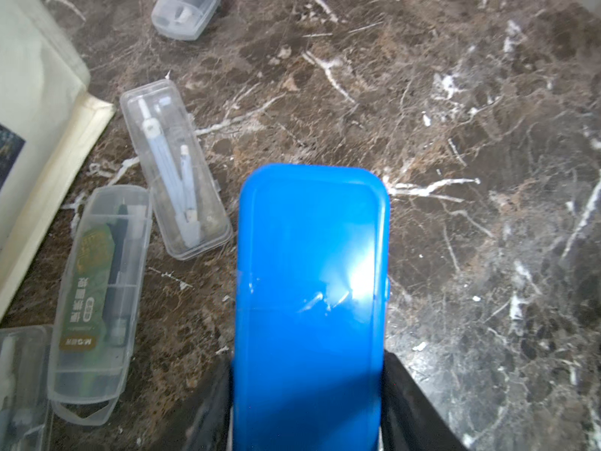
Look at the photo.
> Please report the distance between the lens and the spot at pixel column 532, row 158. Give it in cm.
22.6 cm
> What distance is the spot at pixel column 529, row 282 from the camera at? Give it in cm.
19.5 cm
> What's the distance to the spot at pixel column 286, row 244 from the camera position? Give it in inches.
3.1 in
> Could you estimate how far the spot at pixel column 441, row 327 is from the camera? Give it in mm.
183 mm
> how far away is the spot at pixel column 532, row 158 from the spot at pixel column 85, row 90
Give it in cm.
37.1 cm
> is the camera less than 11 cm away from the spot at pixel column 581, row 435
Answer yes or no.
no
